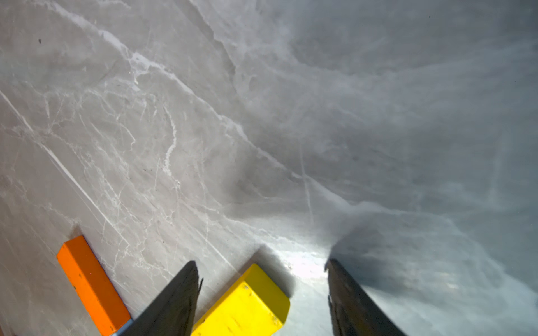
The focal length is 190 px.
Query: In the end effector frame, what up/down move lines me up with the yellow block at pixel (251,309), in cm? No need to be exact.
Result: down by 2 cm
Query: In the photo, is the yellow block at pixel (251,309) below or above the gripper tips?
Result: below
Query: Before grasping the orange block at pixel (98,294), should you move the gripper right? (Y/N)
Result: N
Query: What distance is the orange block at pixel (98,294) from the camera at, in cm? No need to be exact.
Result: about 17 cm
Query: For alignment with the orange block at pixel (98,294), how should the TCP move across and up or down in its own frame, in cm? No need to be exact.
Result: left by 15 cm, down by 9 cm
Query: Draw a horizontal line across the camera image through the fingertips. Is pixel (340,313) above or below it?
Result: below
